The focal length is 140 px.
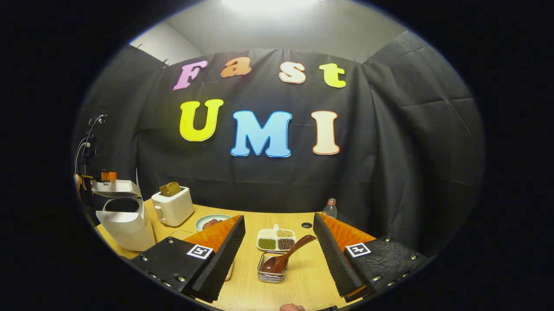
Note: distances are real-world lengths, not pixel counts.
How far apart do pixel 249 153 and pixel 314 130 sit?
0.418 meters

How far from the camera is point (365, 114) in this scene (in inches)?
30.06

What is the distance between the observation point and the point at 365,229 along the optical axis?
24.47 inches

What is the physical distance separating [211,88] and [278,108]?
1.675ft

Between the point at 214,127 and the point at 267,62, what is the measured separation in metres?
0.665

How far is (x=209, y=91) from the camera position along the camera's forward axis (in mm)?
773

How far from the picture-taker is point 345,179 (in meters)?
0.791

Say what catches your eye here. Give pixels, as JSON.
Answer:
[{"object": "wire holder", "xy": [272, 277]}]

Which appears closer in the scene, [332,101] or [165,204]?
[165,204]

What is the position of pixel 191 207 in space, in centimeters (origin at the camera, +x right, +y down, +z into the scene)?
(-46.9, 30.5, 60.4)

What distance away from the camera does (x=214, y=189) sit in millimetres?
789

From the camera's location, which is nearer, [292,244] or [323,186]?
[292,244]

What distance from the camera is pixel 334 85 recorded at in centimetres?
81.1

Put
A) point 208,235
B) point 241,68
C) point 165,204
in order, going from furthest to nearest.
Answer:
point 241,68 > point 165,204 > point 208,235

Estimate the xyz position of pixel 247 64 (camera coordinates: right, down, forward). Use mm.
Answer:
(-224, -789, 787)

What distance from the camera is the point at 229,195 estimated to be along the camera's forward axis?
79.4cm

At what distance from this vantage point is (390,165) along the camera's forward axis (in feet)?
1.870

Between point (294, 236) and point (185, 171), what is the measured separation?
77.9 centimetres
